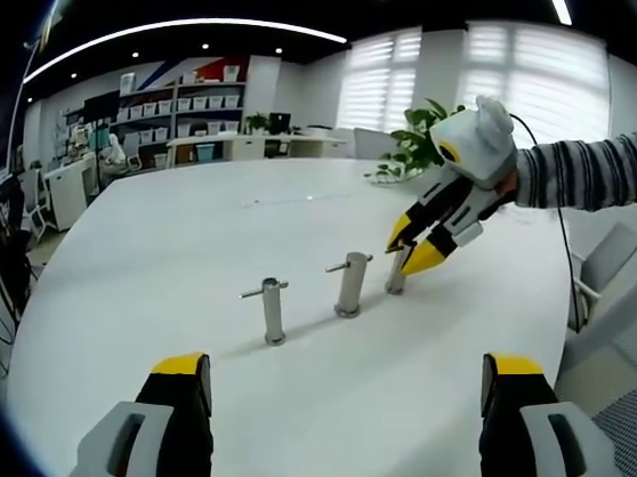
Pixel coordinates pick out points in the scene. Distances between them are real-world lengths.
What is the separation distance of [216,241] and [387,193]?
531 mm

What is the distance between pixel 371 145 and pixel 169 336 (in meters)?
1.465

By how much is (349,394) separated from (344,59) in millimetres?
5057

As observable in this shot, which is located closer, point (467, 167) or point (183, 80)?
point (467, 167)

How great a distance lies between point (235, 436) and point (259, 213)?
1.295 feet

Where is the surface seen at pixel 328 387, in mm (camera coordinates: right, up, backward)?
(5, -114, -161)

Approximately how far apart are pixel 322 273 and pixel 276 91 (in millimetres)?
5696

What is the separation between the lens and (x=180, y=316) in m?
0.208

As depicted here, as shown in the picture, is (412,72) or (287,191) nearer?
(287,191)

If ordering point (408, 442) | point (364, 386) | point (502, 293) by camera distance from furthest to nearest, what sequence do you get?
point (502, 293), point (364, 386), point (408, 442)

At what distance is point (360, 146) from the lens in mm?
1400

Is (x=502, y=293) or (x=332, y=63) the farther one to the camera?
(x=332, y=63)

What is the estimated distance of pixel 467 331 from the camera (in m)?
0.215

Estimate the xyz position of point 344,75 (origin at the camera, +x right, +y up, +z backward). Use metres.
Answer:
(0.401, 3.055, -3.774)

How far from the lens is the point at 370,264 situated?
32.9 centimetres

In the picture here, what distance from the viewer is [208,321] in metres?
0.209

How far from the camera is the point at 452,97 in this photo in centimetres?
210.6

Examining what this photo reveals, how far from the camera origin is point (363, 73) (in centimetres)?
335.0

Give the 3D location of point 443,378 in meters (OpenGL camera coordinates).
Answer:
(0.107, -0.122, -0.165)

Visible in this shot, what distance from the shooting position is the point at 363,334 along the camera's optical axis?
21.3cm

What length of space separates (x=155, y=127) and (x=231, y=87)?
1.766 meters

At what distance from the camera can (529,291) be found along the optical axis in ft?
0.934

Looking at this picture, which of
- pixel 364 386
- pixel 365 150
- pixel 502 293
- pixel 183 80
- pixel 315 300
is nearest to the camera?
pixel 364 386
